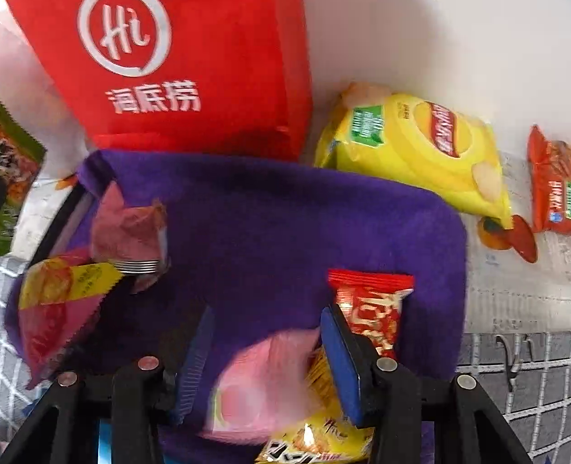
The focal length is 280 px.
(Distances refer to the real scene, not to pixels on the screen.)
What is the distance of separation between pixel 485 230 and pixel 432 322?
0.124m

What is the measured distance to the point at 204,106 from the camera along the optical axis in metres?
0.184

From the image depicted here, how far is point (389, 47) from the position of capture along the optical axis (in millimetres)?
208

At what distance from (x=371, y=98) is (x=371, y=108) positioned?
0.055ft

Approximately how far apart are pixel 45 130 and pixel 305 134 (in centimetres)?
29.0

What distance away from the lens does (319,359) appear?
0.132 m

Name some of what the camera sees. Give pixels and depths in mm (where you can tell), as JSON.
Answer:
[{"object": "pink peach packet", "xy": [261, 389]}, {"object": "purple cloth", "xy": [261, 221], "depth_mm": 214}, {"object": "red packet", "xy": [374, 311], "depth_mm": 153}, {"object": "yellow packet", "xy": [315, 443], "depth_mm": 99}]

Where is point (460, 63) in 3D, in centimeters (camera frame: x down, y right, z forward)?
(-16.3, 17.3, 19.6)

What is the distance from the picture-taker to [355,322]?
150 millimetres

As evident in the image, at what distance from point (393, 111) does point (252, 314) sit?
19.9cm

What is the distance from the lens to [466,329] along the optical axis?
6.32 inches

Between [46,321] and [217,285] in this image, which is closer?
[46,321]

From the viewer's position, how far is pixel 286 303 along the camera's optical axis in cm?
18.1

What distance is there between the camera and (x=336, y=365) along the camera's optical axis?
8.8 centimetres

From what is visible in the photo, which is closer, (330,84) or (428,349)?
(428,349)

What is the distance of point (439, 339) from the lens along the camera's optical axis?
138mm

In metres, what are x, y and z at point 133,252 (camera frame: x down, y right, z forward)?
(0.013, -0.098, 0.164)
